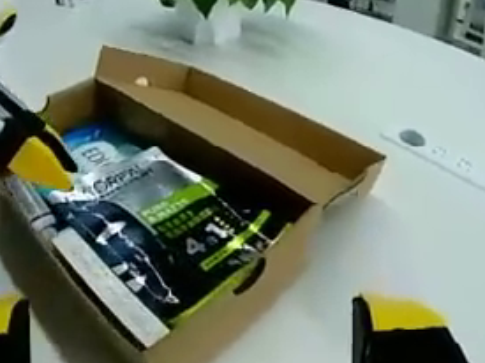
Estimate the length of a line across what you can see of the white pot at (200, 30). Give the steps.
Actual size ≈ 14.0 cm
Edge pixels: (175, 17), (242, 17)
Size in pixels = 242 - 175 = 67 px
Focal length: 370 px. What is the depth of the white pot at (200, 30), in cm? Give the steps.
Distance from the camera = focal length * actual size / size in pixels = 370 * 14.0 / 67 = 77.3 cm
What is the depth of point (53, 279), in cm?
29.3
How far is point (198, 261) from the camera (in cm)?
23.7
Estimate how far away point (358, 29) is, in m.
0.852
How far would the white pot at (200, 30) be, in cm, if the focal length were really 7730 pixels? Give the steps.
Distance from the camera = focal length * actual size / size in pixels = 7730 * 14.0 / 67 = 1615.2 cm
